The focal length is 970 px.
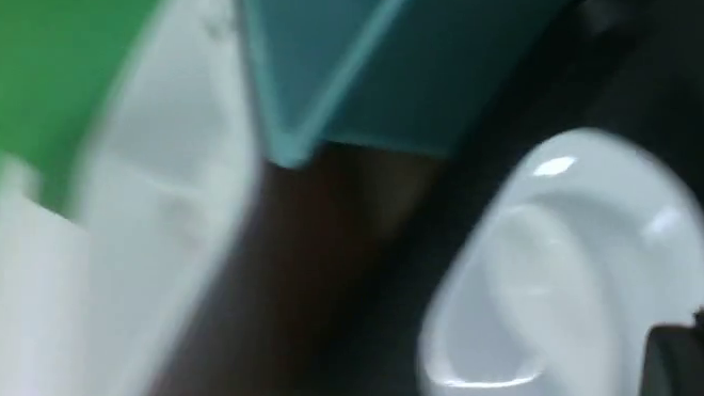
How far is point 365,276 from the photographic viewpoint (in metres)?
0.502

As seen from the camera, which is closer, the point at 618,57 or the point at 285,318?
the point at 618,57

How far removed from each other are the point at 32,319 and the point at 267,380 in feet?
0.600

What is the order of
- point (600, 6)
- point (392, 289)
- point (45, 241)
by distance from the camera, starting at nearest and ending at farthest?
point (600, 6)
point (392, 289)
point (45, 241)

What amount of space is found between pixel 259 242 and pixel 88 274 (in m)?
0.239

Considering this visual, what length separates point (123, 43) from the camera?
2.347 ft

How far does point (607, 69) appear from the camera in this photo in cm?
39.2

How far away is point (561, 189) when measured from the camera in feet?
1.142

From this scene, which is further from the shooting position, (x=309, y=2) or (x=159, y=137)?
(x=159, y=137)

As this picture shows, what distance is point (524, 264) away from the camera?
0.357 meters

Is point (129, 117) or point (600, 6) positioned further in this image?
point (129, 117)

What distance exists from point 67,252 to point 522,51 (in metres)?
0.389

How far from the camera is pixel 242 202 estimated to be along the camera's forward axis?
0.445 meters

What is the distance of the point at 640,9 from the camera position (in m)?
0.348

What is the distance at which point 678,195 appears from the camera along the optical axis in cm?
29.1

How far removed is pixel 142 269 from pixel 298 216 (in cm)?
24.5

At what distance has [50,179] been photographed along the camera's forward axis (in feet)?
2.485

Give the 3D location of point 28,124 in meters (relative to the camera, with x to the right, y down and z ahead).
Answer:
(-0.242, -0.056, 0.744)

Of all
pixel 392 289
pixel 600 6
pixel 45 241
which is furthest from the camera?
pixel 45 241

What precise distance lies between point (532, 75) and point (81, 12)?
393 millimetres

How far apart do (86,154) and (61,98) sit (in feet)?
0.174

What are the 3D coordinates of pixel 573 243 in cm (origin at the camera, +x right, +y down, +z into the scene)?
(7.7, 1.6, 33.6)

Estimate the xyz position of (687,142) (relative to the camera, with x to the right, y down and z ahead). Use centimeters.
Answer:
(12.0, -2.0, 33.9)
